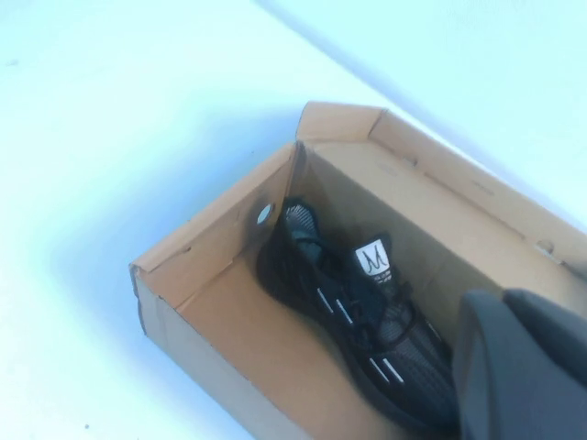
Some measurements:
In camera coordinates, the surface at (444, 390) has a depth of 510 millimeters.
The 3D distance between the surface at (447, 243) and the surface at (417, 231) comes to 29 millimeters.
From the look of it, the surface at (17, 401) is 505 millimeters from the camera.
In camera coordinates, the surface at (394, 258) has a depth of 563 millimeters.
The surface at (417, 231) lies at roughly 524 millimeters from the camera.
